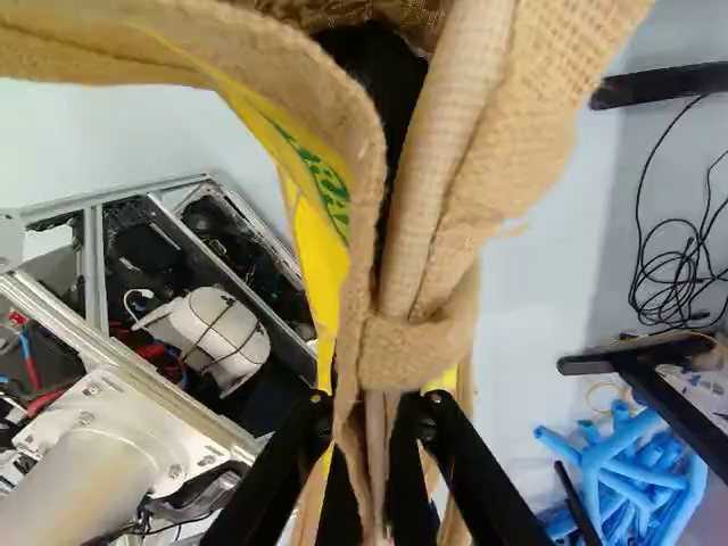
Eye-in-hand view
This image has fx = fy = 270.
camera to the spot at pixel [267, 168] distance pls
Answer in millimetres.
717 mm
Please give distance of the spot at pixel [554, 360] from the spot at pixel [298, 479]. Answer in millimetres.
1185 mm
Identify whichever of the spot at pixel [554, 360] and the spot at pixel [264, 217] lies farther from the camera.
the spot at pixel [554, 360]
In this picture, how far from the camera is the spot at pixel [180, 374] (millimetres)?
396 mm
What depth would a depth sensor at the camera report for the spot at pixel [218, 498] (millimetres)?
438 mm
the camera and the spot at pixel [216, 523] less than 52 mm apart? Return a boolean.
false
